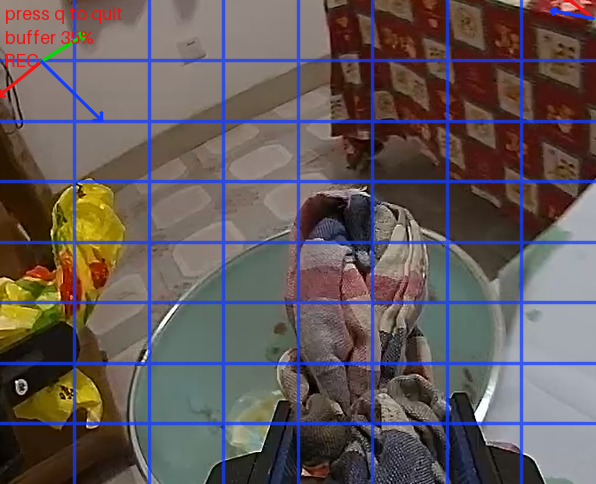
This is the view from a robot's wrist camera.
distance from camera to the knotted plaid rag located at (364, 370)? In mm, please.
109 millimetres
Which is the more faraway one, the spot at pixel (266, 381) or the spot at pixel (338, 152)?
the spot at pixel (338, 152)
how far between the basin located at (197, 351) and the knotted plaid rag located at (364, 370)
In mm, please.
280 millimetres
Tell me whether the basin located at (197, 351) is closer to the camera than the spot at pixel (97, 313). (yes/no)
yes
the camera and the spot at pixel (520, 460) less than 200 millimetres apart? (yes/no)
yes
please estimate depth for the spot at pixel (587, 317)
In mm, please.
239 millimetres
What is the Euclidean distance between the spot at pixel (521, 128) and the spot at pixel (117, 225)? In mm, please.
771 millimetres
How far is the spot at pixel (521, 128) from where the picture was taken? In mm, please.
838 millimetres
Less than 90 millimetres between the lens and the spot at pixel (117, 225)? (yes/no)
no
